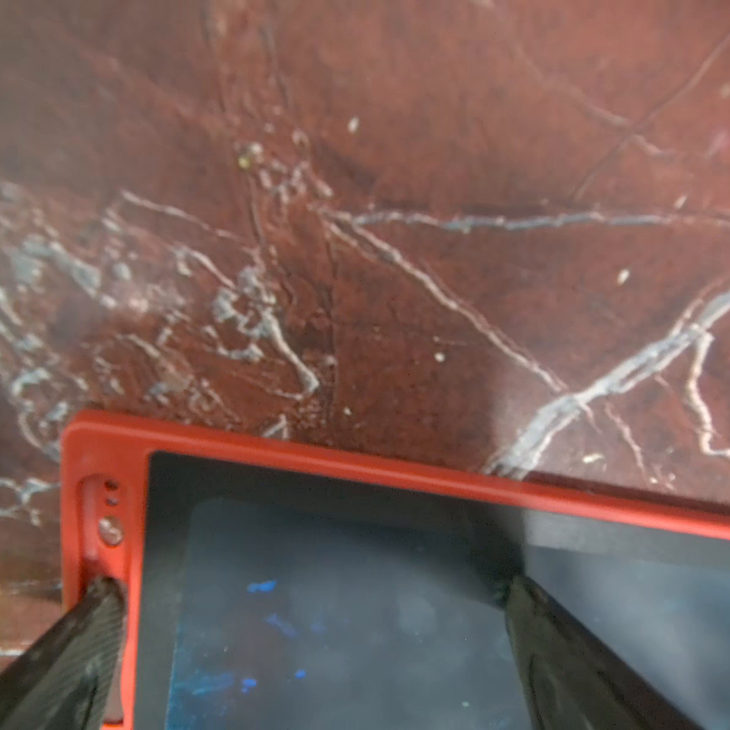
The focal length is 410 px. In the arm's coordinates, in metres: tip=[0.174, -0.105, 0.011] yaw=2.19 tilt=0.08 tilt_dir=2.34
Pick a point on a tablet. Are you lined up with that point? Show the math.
Tablet: pixel (329, 538)
Spot straight below the gripper: (312, 594)
Offset right in the picture ≈ 0.004 m
Offset up in the picture ≈ 0.019 m
Picture right, in the arm's axes = (cos(yaw), sin(yaw)) = (cos(2.19), sin(2.19)) = (-0.580, 0.814)
Picture up, in the arm's axes = (-sin(yaw), cos(yaw)) = (-0.814, -0.580)
Move = offset right × picture right + offset up × picture up = 0.004 × (-0.580, 0.814) + 0.019 × (-0.814, -0.580) = (-0.018, -0.008) m
Target = tip + move = (0.174, -0.105) + (-0.018, -0.008) = (0.156, -0.113) m
Length of the move = √((-0.018)² + (-0.008)²) = 0.01970 m
Lined up (within 0.02 m)? 0.01970 < 0.02, so yes
